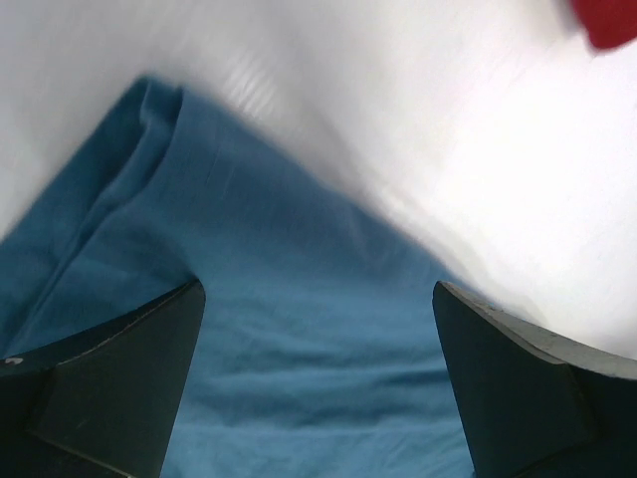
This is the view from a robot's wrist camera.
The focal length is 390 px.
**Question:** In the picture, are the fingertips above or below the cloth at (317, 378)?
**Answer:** above

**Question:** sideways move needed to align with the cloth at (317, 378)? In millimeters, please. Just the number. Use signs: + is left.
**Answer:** -1

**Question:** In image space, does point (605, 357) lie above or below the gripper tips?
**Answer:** below

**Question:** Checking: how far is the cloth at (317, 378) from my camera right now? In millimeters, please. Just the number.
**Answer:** 220

